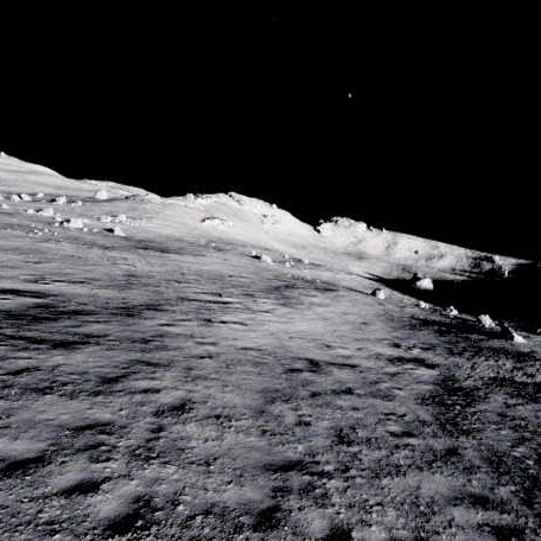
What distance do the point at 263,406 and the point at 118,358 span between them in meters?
4.78

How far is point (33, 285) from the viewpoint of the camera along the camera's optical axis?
19.3 metres

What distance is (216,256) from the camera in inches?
2198

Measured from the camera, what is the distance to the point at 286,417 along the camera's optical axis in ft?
35.4

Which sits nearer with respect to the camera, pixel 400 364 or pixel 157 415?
pixel 157 415

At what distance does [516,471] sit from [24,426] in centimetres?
1170

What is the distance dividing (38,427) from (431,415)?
11.5m

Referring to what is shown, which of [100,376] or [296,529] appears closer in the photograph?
[296,529]

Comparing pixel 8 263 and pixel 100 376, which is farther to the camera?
pixel 8 263

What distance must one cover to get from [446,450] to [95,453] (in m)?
8.93

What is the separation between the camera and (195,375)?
40.0 ft

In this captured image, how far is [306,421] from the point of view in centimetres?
1078

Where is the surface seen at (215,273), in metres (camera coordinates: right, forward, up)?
(-5.46, 37.29, -0.21)

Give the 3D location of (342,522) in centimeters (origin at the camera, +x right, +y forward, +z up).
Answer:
(120, 691, -422)

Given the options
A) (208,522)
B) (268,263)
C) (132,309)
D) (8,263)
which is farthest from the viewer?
(268,263)

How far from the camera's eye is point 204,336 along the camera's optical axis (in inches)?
664

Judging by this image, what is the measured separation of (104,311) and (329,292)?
93.3ft

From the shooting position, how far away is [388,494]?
8.12 meters

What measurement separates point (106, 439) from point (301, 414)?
17.8 ft

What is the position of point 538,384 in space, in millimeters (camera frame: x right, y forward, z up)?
(14351, 21489, -6060)

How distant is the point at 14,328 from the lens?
41.8 feet

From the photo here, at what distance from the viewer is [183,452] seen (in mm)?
7907

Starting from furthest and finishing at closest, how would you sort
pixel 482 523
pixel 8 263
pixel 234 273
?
pixel 234 273
pixel 8 263
pixel 482 523
